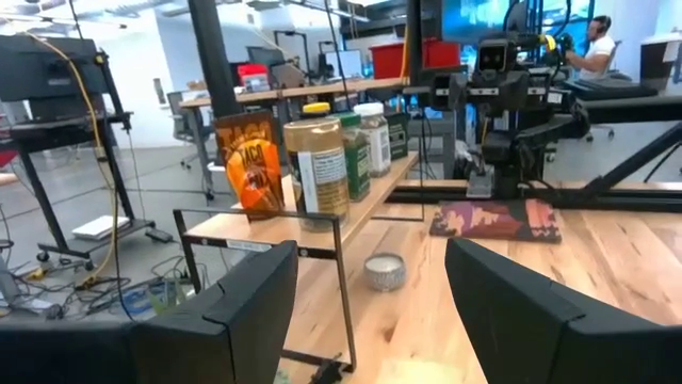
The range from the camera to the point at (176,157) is 5.10 meters.
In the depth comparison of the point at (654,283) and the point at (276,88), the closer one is the point at (654,283).
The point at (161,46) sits 4.94 meters from the camera.
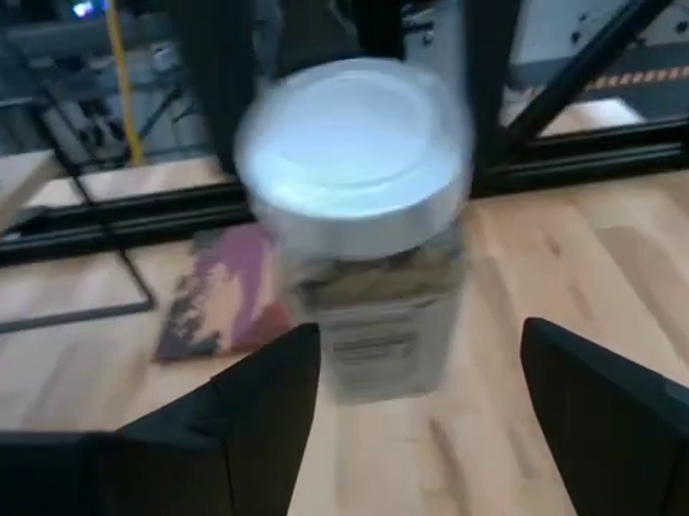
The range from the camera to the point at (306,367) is 0.09 meters.
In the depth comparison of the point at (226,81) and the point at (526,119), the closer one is the point at (226,81).
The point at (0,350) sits 0.40 meters from the camera.
